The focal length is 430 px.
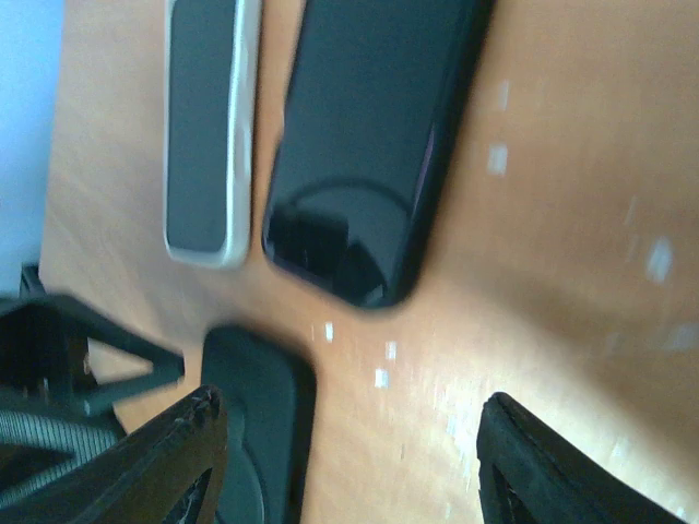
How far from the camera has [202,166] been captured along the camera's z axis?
0.704ft

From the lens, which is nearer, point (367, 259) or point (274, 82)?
point (367, 259)

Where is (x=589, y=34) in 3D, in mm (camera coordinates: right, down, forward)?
(61, -58, 108)

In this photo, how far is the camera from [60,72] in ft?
1.443

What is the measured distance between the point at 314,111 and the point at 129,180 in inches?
8.46

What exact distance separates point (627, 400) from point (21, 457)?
197 millimetres

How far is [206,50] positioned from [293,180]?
0.096 m

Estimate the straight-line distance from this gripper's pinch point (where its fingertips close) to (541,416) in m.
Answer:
0.057

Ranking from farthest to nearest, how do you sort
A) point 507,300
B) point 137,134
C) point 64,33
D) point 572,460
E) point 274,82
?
point 64,33
point 137,134
point 274,82
point 507,300
point 572,460

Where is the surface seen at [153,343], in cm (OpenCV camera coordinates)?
(-9.6, 4.1, 20.9)

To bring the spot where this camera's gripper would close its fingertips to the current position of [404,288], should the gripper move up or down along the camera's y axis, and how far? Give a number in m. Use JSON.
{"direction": "up", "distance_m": 0.023}

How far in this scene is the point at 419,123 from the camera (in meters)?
0.129

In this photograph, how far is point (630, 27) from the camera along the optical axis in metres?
0.102

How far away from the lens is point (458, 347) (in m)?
0.134

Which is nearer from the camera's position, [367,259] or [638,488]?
[638,488]

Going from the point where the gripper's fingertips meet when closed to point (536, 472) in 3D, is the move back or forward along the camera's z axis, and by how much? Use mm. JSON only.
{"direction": "back", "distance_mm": 29}

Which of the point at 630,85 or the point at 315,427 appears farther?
the point at 315,427

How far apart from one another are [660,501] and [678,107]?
0.091 metres

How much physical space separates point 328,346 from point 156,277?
16.4 centimetres

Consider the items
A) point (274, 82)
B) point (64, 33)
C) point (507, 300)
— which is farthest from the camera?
point (64, 33)

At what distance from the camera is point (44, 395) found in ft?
0.699

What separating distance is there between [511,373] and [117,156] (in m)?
0.329

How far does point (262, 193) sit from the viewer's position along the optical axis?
20.2 cm

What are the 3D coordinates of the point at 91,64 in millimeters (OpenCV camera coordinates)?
(-227, -172, 373)

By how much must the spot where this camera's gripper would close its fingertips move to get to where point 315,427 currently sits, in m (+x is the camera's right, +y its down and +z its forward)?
(-0.016, 0.038, 0.083)

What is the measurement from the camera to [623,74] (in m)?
0.103

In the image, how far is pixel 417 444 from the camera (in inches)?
5.68
